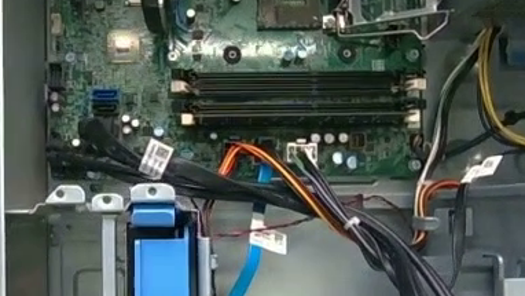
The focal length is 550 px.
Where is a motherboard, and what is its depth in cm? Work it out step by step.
Position in the image: (228, 6)
Edges: (49, 21), (424, 24)
Size in pixels = √((424 − 49)² + (24 − 21)²) = 375 px
Actual size ≈ 23.9 cm
Depth = focal length × actual size / size in pixels = 550 × 23.9 / 375 = 35.1 cm
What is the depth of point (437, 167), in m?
0.36
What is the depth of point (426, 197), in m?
0.34
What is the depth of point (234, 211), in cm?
37.0
